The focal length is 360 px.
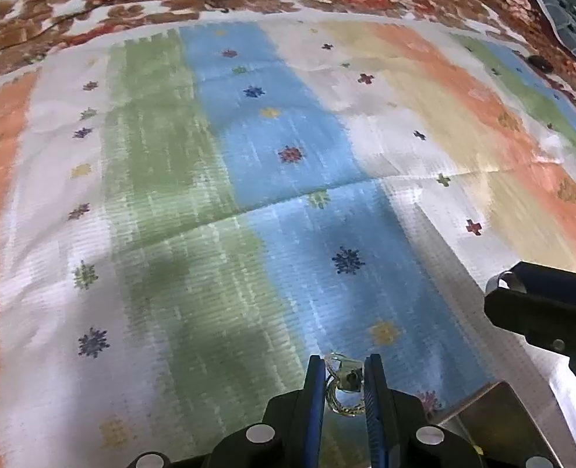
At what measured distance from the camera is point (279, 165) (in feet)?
1.018

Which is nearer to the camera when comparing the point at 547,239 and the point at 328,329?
the point at 328,329

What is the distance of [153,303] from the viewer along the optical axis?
0.228 m

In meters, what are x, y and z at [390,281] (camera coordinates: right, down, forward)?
(0.076, 0.034, 0.256)

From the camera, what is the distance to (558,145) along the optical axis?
41.9 centimetres

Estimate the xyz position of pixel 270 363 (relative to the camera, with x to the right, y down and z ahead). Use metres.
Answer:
(-0.012, 0.080, 0.214)

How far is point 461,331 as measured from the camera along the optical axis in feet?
0.761

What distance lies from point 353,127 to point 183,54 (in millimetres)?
263

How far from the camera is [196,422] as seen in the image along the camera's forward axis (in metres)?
0.187

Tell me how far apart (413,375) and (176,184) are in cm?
23.4

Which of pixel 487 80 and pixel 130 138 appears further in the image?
pixel 487 80

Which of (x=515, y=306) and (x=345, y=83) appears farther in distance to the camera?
(x=345, y=83)

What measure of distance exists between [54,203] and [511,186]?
1.510 feet

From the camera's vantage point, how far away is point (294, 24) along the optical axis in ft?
1.703

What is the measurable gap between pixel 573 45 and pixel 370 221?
1180 mm

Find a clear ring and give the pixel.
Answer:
[341, 384]

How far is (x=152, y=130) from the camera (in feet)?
1.074

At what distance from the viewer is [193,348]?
0.214 meters

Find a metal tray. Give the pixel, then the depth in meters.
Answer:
(498, 404), 0.147 meters
